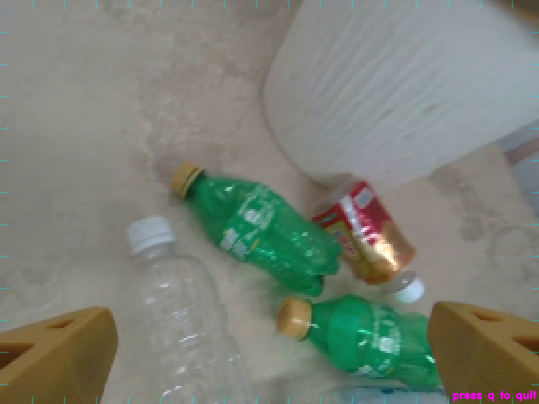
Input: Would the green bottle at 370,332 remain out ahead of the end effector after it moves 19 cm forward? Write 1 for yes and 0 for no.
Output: 0
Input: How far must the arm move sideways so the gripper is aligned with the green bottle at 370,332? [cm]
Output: right: 7.9
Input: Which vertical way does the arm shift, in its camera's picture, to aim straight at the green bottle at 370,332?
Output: down
